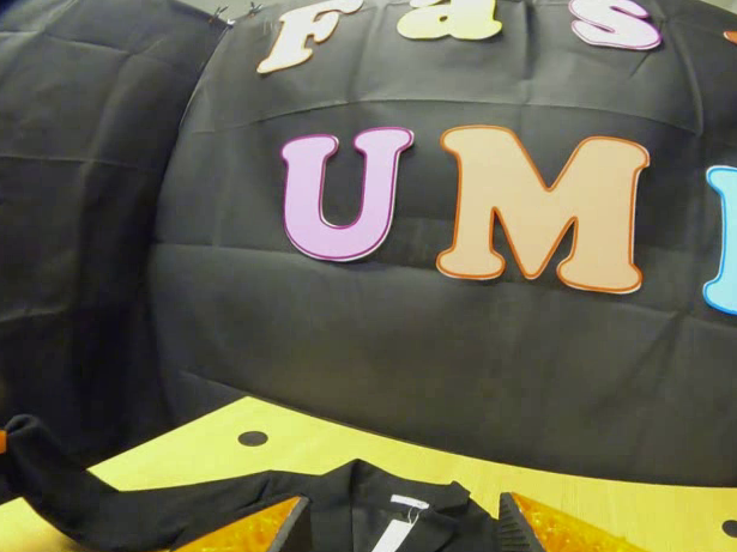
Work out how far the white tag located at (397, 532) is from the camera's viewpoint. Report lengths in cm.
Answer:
About 40 cm.
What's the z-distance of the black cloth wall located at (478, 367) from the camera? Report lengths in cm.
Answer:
I'd say 65 cm.
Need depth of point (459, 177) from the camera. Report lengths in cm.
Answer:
The camera is 67 cm from point (459, 177).
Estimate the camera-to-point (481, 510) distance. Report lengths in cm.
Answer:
Somewhere near 42 cm.
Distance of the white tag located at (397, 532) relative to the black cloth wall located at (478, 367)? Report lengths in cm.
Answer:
About 35 cm apart.
